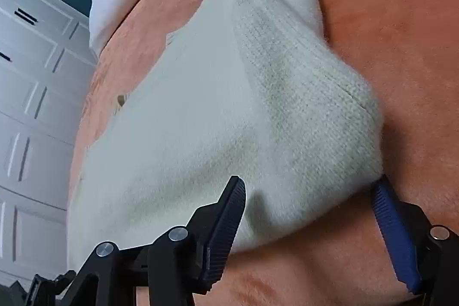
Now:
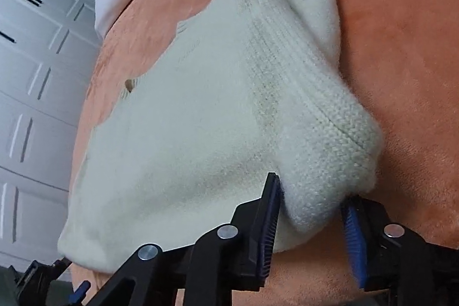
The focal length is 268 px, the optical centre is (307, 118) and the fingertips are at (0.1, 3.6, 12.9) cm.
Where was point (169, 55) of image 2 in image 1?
[160, 66]
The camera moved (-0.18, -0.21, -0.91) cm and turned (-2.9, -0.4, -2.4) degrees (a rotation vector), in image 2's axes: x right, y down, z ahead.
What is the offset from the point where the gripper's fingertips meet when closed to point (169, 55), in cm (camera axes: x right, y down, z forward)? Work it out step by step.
Same point in image 1: (160, 66)
Lens distortion: too large to triangulate
Estimated depth: about 26.7 cm
Right of the camera: about -15.5 cm
Down from the camera: about -7.0 cm
Offset = (right, down, depth) - fingertips = (-15.5, -7.0, 26.7) - (0.1, 3.6, 12.9) = (-15.6, -10.6, 13.8) cm
Between the fingers? no
